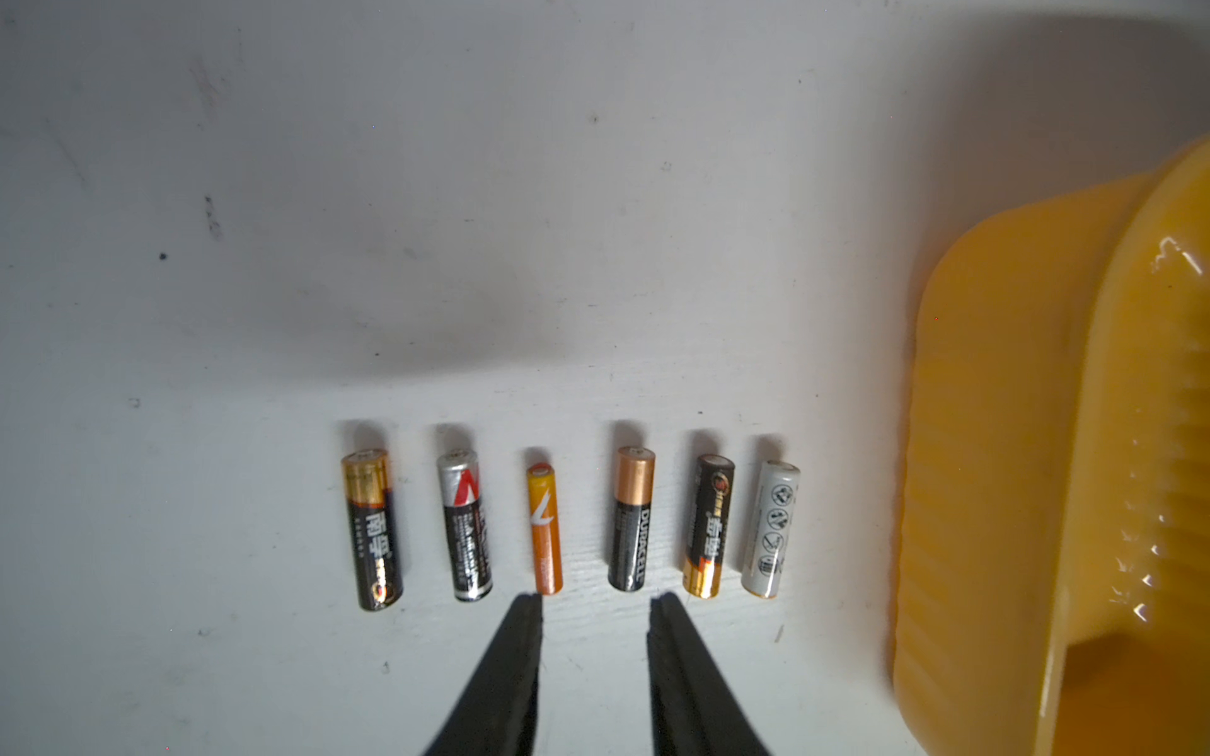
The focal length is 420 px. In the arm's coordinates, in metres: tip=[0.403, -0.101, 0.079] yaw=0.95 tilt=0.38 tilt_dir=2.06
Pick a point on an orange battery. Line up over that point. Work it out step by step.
Orange battery: at (544, 505)
Where the gripper would land: (569, 492)
Error right in the image ≈ -0.010 m
Error up in the image ≈ 0.000 m
Image right, in the arm's axes = (cos(yaw), sin(yaw)) = (cos(0.95), sin(0.95)) = (0.582, 0.813)
Image up, in the arm's axes = (-sin(yaw), cos(yaw)) = (-0.813, 0.582)
Move = error right * image right + error up * image up = -0.010 * (0.582, 0.813) + 0.000 * (-0.813, 0.582) = (-0.006, -0.008) m
Target = tip + move = (0.403, -0.101) + (-0.006, -0.008) = (0.397, -0.109) m
Length of the move = sqrt((-0.006)^2 + (-0.008)^2) = 0.010 m
Lined up before moving (within 0.02 m)? 0.010 < 0.02, so yes
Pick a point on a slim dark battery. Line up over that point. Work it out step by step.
Slim dark battery: at (367, 465)
Where the gripper would land: (569, 492)
Error right in the image ≈ -0.065 m
Error up in the image ≈ 0.017 m
Image right, in the arm's axes = (cos(yaw), sin(yaw)) = (cos(0.95), sin(0.95)) = (0.582, 0.813)
Image up, in the arm's axes = (-sin(yaw), cos(yaw)) = (-0.813, 0.582)
Move = error right * image right + error up * image up = -0.065 * (0.582, 0.813) + 0.017 * (-0.813, 0.582) = (-0.052, -0.043) m
Target = tip + move = (0.403, -0.101) + (-0.052, -0.043) = (0.351, -0.144) m
Length of the move = sqrt((-0.052)^2 + (-0.043)^2) = 0.067 m
Lined up before moving (within 0.02 m)? 0.067 >= 0.02, so no
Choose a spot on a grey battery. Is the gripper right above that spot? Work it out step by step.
Grey battery: at (779, 476)
Where the gripper would land: (569, 492)
Error right in the image ≈ 0.077 m
Error up in the image ≈ 0.006 m
Image right, in the arm's axes = (cos(yaw), sin(yaw)) = (cos(0.95), sin(0.95)) = (0.582, 0.813)
Image up, in the arm's axes = (-sin(yaw), cos(yaw)) = (-0.813, 0.582)
Move = error right * image right + error up * image up = 0.077 * (0.582, 0.813) + 0.006 * (-0.813, 0.582) = (0.040, 0.066) m
Target = tip + move = (0.403, -0.101) + (0.040, 0.066) = (0.443, -0.035) m
Length of the move = sqrt(0.040^2 + 0.066^2) = 0.077 m
Lined up (within 0.02 m)? 0.077 >= 0.02, so no
